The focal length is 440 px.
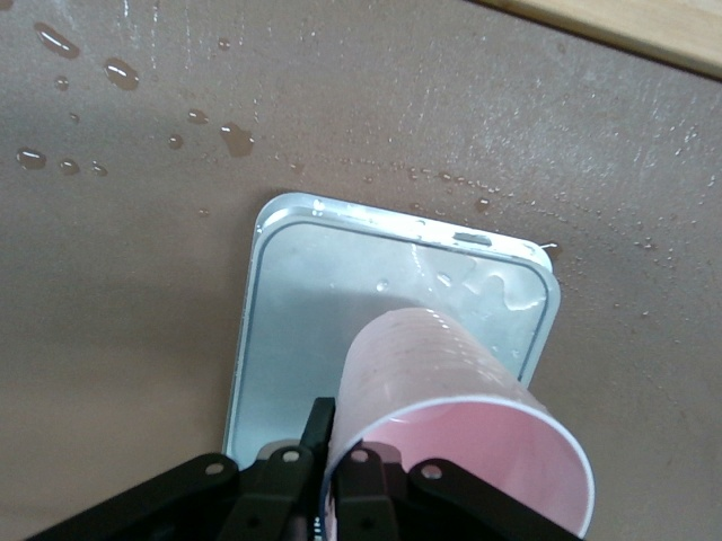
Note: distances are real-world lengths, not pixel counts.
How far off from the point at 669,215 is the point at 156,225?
10.58 inches

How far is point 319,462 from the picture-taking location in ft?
0.421

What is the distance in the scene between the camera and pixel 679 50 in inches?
7.89

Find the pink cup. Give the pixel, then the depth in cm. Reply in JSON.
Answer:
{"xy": [451, 422], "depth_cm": 19.0}

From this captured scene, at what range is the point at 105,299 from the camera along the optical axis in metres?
0.227

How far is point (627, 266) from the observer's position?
9.49 inches

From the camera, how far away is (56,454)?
25.4cm

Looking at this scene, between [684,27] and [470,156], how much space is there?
107mm

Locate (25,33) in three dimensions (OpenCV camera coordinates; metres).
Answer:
(-0.146, -0.105, 0.188)

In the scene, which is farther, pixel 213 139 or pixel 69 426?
pixel 69 426

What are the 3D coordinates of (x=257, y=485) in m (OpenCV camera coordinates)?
(-0.026, 0.051, 0.106)

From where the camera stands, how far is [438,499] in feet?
0.336

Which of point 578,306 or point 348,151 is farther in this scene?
point 578,306

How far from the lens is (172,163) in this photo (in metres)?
0.209

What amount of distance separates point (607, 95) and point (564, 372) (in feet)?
0.505

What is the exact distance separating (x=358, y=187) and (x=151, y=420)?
17.9cm

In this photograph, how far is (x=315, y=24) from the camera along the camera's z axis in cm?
19.4

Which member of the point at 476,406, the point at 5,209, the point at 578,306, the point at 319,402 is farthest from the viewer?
the point at 578,306

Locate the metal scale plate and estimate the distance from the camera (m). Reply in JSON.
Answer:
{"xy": [327, 304], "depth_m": 0.195}
